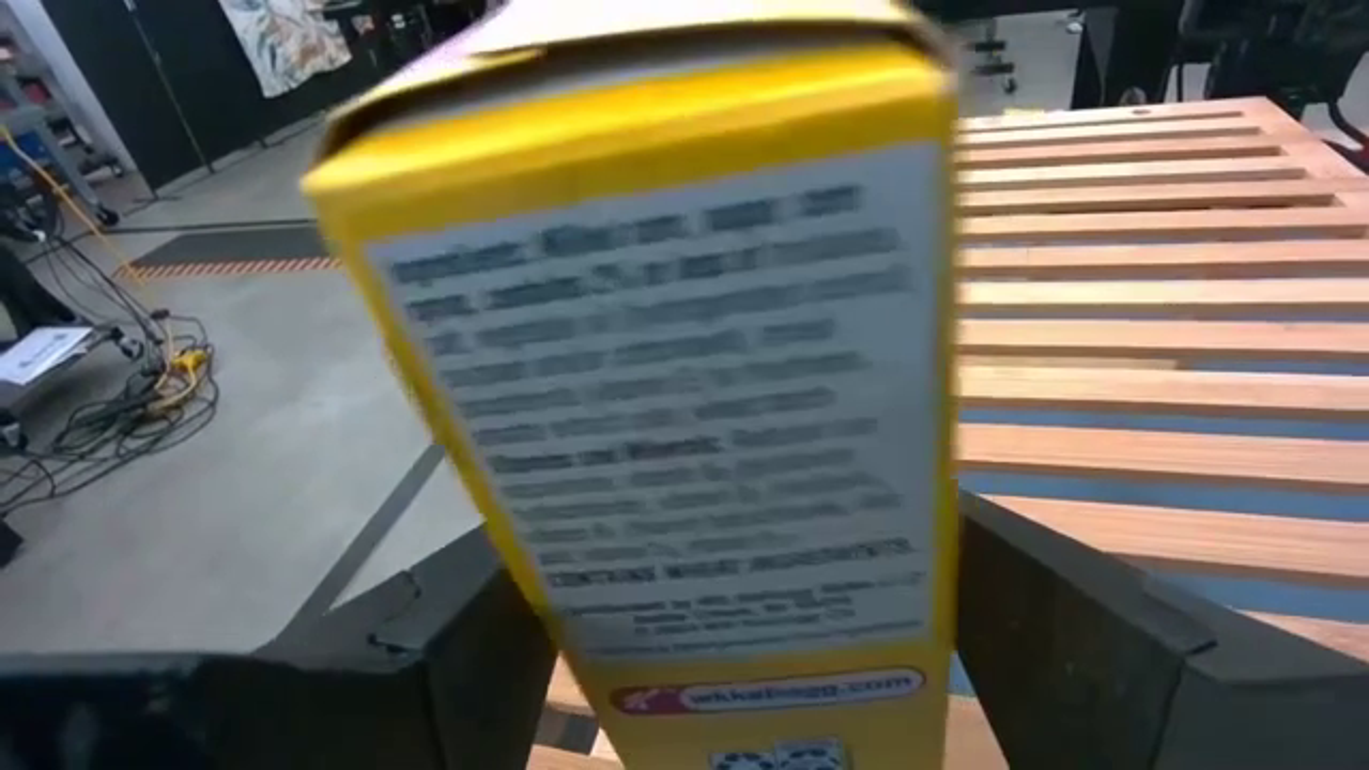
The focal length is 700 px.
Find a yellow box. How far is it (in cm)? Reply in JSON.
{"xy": [629, 193], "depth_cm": 5.1}
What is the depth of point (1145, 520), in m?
0.154
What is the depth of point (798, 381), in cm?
6.2
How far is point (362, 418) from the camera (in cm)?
210.9
